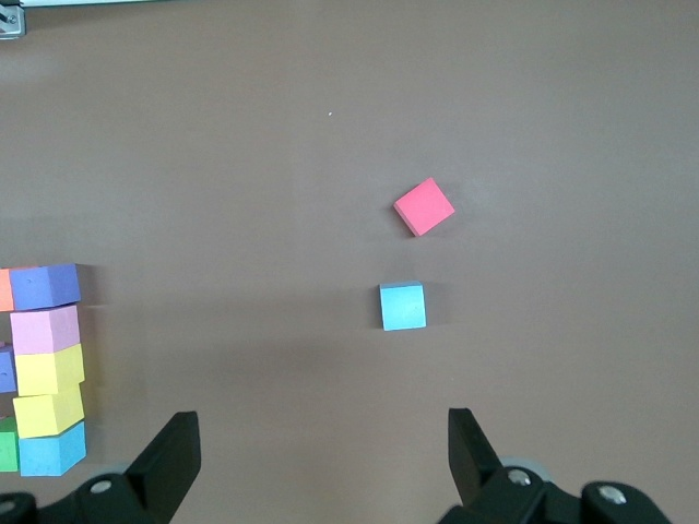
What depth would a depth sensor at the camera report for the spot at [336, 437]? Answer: 26.3 in
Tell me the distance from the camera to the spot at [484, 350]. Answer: 25.5 in
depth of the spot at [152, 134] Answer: 25.6 in
